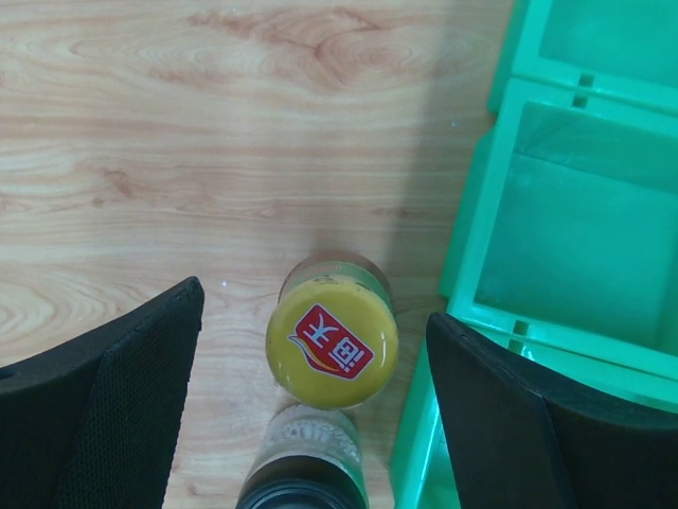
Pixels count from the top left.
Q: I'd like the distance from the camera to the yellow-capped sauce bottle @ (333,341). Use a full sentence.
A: The yellow-capped sauce bottle @ (333,341) is at a depth of 4.4 inches.
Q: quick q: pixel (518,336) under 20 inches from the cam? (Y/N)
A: Y
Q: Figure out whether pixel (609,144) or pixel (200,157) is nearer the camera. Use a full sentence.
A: Between pixel (609,144) and pixel (200,157), the nearer to the camera turns out to be pixel (609,144).
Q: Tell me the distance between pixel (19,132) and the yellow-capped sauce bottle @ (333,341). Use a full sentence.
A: The real-world distance between pixel (19,132) and the yellow-capped sauce bottle @ (333,341) is approximately 12.1 inches.
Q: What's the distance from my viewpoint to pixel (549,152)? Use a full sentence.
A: The range from the camera to pixel (549,152) is 11.1 inches.
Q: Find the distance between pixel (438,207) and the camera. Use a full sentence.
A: Relative to the camera, pixel (438,207) sits at a depth of 11.8 inches.
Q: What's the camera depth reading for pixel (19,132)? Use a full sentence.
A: Looking through the camera, pixel (19,132) is about 11.8 inches away.
